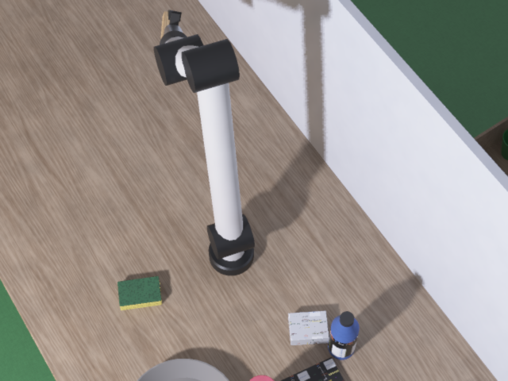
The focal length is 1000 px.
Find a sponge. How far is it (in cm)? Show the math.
Position in the image: (139, 293)
Endpoints: (118, 296), (160, 290)
Size in the image = √((160 - 118)² + (296 - 290)²) = 42 px
Physical size ≈ 9.3 cm
Distance = focal length × physical size / size in the image = 1000 × 9.3 / 42 = 221.4 cm
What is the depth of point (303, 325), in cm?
217.1
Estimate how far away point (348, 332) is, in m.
2.059
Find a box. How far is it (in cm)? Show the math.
Position in the image: (308, 328)
Endpoints: (289, 329), (327, 326)
Size in the image = √((327 - 289)² + (329 - 326)²) = 38 px
Physical size ≈ 8.3 cm
Distance = focal length × physical size / size in the image = 1000 × 8.3 / 38 = 218.4 cm
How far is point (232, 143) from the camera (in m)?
1.958
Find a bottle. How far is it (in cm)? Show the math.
Position in the image: (343, 336)
Endpoints: (330, 332), (356, 338)
Size in the image = √((356 - 330)² + (338 - 332)²) = 27 px
Physical size ≈ 5.4 cm
Distance = focal length × physical size / size in the image = 1000 × 5.4 / 27 = 200.0 cm
